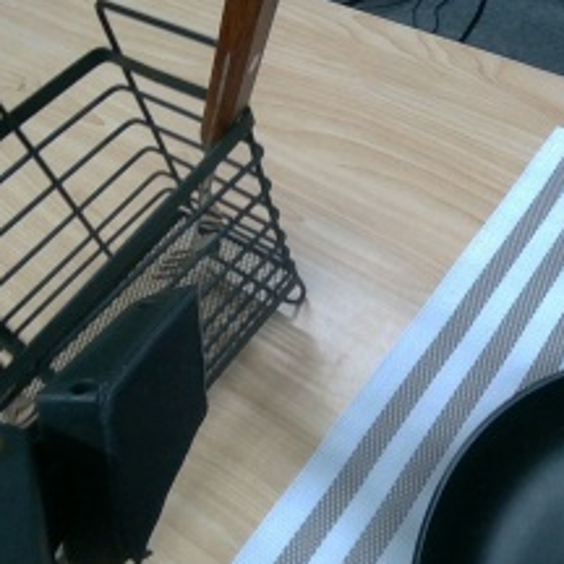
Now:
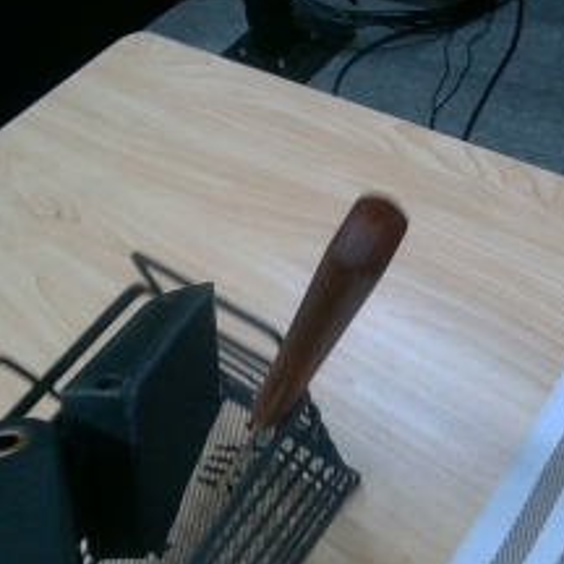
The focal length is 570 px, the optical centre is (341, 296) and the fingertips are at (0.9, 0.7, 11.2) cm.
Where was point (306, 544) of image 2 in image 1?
[244, 337]
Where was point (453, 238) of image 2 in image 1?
[401, 106]
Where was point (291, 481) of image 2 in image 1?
[235, 292]
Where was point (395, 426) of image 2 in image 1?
[339, 253]
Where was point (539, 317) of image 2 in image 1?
[477, 168]
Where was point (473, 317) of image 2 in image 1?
[417, 168]
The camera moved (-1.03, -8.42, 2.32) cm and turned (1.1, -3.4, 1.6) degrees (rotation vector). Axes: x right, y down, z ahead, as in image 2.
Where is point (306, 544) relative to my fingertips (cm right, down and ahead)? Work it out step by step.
Same point in image 1: (244, 337)
Lens distortion: small
Corrected for the turn = (244, 337) rotated by (-1.1, 3.4, -1.6) degrees = (280, 350)
Disparity in y = 350 − 544 = -194 px
Pixels from centre = 350 − 296 = 54 px
Depth = (focal length × move down − pixels from centre × move ahead) ÷ disparity = (570 × (-8.42) − 54 × 2.32) ÷ (-194) = (-4799.4 − 125.28) ÷ (-194) = -4924.68 ÷ (-194) = 25.4 cm
Right of the camera = (x − centre x) × depth ÷ focal length = (306 − 341) × 25.4 ÷ 570 = -1.6 cm
Down from the camera = (y − centre y) × depth ÷ focal length = (544 − 296) × 25.4 ÷ 570 = 11.1 cm
From the fingertips = (right, down, depth) − fingertips = (-1.6, 11.1, 25.4) − (0.9, 0.7, 11.2) = (-2.5, 10.4, 14.2) cm
Between the fingers? no
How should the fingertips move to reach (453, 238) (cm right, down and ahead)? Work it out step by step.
Same point in image 1: (401, 106)
Lens distortion: small
Corrected for the turn = (401, 106) rotated by (-1.1, 3.4, -1.6) degrees = (430, 115)
Disparity in y = 115 − 238 = -123 px
Pixels from centre = 115 − 296 = -181 px
Depth = (focal length × move down − pixels from centre × move ahead) ÷ disparity = (570 × (-8.42) − (-181) × 2.32) ÷ (-123) = (-4799.4 − (-419.92)) ÷ (-123) = -4379.48 ÷ (-123) = 35.6 cm
Right of the camera = (x − centre x) × depth ÷ focal length = (453 − 341) × 35.6 ÷ 570 = 7.0 cm
Down from the camera = (y − centre y) × depth ÷ focal length = (238 − 296) × 35.6 ÷ 570 = -3.6 cm
From the fingertips = (right, down, depth) − fingertips = (7.0, -3.6, 35.6) − (0.9, 0.7, 11.2) = (6.1, -4.3, 24.4) cm
Between the fingers? no
